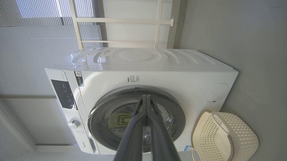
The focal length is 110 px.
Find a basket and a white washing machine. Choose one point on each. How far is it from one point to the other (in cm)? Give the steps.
Basket: at (242, 136), depth ~ 35.4 cm
White washing machine: at (157, 76), depth ~ 41.8 cm
Difference in the image plane ~ 34.8 cm
Depth difference = 41.8 - 35.4 = 6.4 cm
Total distance = sqrt(difference in the image plane**2 + depth difference**2) = sqrt(34.8**2 + 6.4**2) = 35.4 cm
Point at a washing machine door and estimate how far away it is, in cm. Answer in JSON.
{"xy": [105, 124], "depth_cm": 52.1}
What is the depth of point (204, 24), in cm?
67.3
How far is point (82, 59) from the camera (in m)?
0.487
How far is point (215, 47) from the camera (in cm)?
58.3
